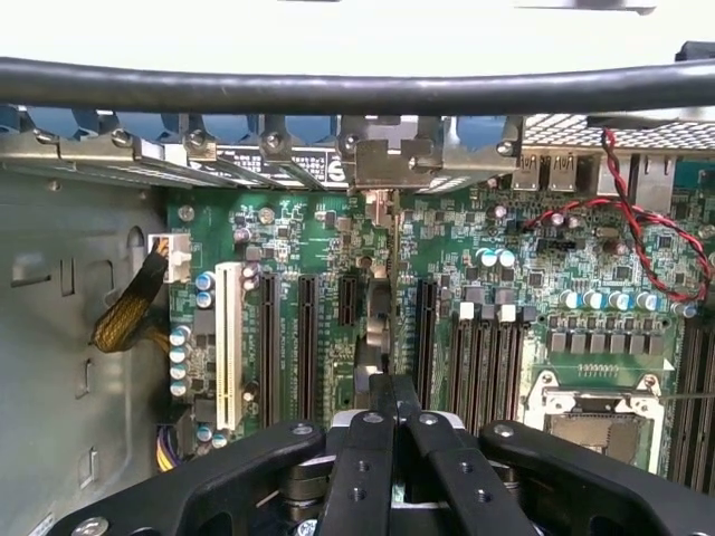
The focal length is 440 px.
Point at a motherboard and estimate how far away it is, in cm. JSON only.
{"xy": [540, 326], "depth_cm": 23.2}
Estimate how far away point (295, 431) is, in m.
0.106
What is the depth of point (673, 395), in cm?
22.4
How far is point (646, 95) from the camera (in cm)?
7.2
